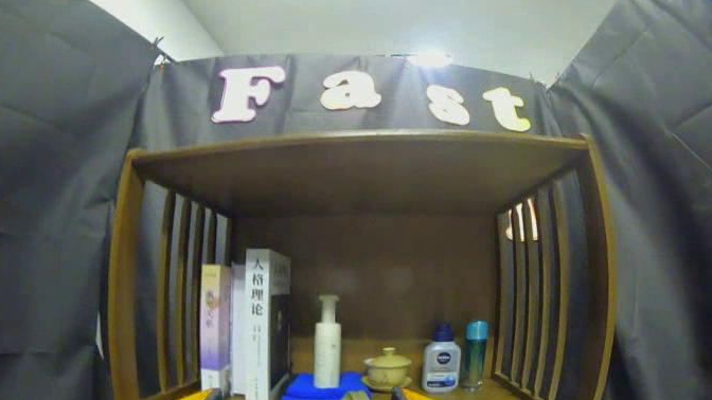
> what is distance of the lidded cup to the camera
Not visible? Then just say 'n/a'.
About 19.4 in.
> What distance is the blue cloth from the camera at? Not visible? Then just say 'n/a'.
About 16.4 in.
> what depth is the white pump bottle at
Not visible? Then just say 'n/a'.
About 20.5 in.
